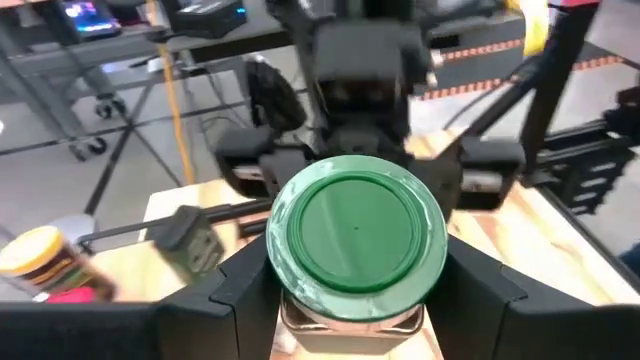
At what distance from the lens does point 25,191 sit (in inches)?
82.37

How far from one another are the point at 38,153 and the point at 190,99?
1.174m

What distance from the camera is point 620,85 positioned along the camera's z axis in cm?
207.7

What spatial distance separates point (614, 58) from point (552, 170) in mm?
2550

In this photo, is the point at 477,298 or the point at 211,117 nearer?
the point at 477,298

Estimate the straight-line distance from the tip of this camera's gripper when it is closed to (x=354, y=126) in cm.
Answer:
10.6

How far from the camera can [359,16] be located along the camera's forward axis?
0.201 metres

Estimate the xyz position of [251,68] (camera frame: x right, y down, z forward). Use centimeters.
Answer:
(-44.4, -71.7, 201.8)

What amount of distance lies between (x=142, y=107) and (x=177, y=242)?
9.498 feet

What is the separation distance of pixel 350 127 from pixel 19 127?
3.603 meters

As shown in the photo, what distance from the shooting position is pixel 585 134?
664 mm

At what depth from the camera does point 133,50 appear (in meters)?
1.823

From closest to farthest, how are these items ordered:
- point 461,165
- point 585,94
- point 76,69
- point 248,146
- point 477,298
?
point 477,298 → point 461,165 → point 248,146 → point 76,69 → point 585,94

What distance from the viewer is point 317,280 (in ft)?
0.238

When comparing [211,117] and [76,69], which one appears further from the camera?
[211,117]

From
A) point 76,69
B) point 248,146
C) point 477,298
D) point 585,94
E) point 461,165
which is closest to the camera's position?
point 477,298

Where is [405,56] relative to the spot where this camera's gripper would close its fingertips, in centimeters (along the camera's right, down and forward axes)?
(3.2, -8.3, 5.3)

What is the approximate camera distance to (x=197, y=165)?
202.4 cm

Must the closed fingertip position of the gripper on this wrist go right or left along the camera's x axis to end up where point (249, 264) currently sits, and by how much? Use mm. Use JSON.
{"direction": "left", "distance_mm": 27}

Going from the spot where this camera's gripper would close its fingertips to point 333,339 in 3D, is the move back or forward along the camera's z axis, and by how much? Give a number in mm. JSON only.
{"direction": "back", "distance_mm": 17}

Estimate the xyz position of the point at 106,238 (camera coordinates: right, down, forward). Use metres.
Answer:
(-0.281, 0.072, 0.418)

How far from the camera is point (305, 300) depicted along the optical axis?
7.0 centimetres

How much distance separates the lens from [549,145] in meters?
0.661

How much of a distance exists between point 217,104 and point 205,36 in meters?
1.907

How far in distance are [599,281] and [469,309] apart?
55.4 centimetres

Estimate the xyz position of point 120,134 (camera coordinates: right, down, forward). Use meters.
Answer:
(-1.557, -0.376, 2.477)
